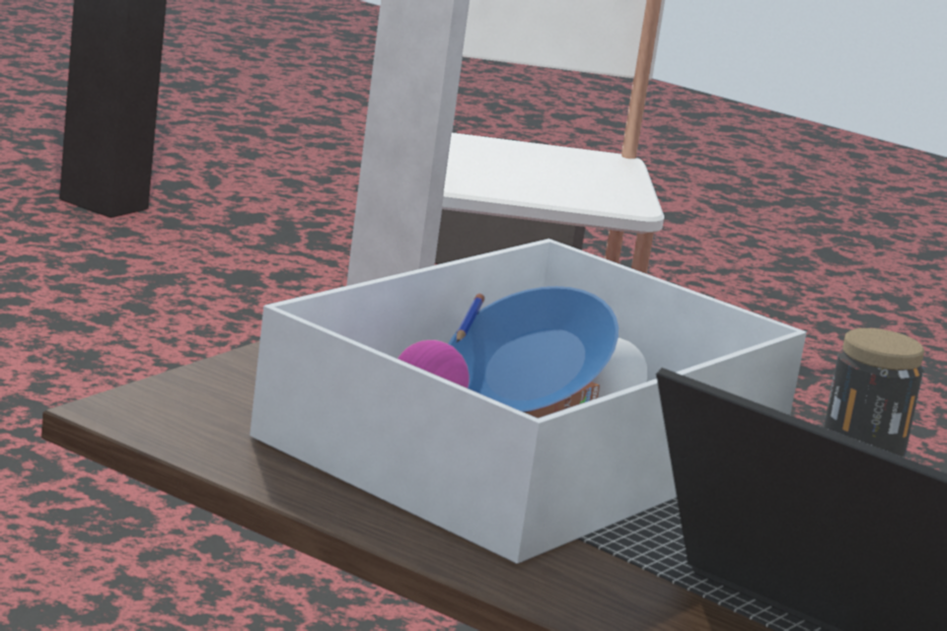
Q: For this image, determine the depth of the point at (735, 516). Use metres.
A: 1.61
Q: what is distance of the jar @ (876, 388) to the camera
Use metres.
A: 1.89
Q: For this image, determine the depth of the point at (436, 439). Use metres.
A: 1.70
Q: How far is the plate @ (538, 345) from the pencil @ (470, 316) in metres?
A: 0.07
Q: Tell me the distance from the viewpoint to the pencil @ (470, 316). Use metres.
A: 1.93
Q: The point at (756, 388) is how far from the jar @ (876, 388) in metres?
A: 0.11
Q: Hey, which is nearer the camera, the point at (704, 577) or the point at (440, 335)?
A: point at (704, 577)
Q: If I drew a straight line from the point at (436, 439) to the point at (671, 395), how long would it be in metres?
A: 0.23
